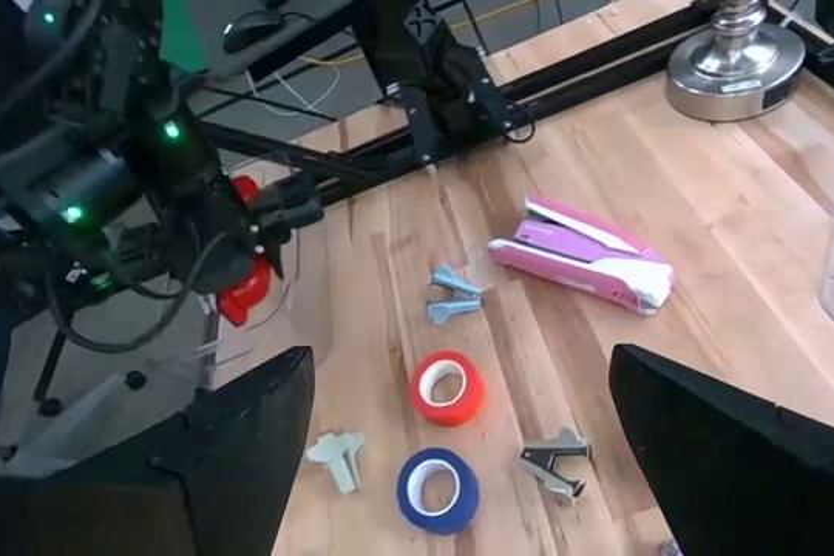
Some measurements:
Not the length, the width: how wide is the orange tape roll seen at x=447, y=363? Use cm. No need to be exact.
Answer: 7 centimetres
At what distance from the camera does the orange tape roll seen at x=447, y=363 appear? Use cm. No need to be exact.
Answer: 45 centimetres
